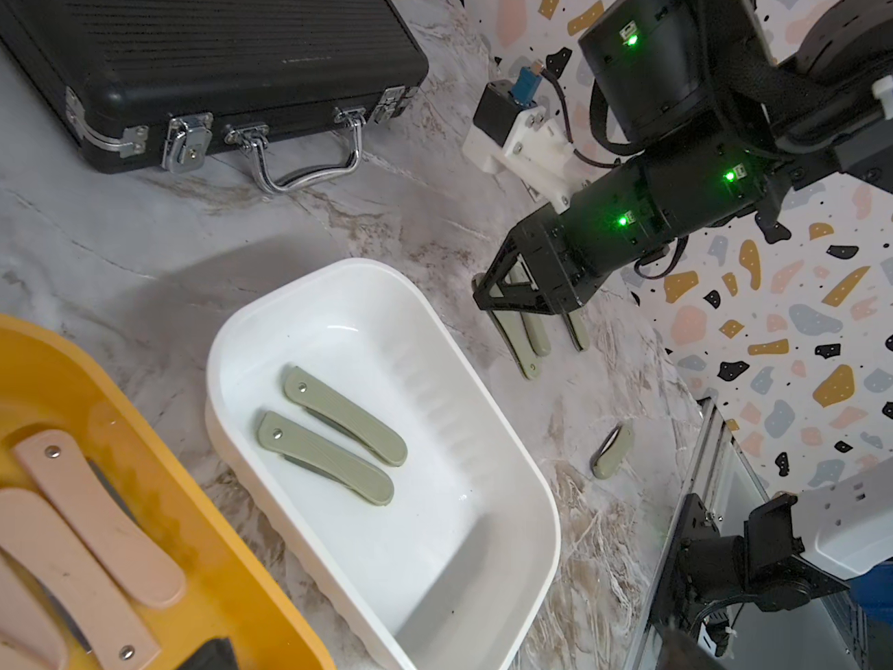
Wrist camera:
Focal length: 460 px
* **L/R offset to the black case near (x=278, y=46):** 114 millimetres left
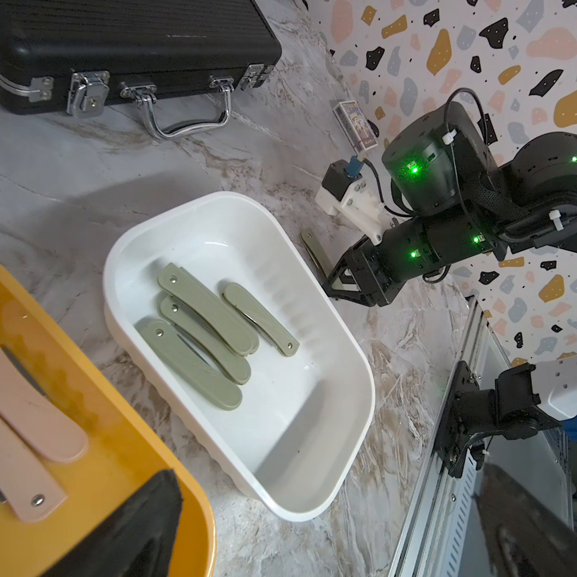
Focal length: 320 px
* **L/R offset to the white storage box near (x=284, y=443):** 43 millimetres left
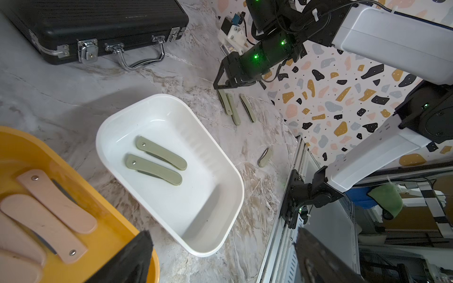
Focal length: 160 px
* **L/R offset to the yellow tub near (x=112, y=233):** 154 millimetres left
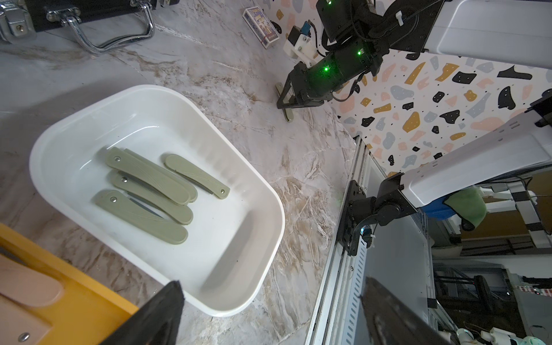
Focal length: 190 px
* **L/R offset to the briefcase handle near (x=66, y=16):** 230 millimetres left
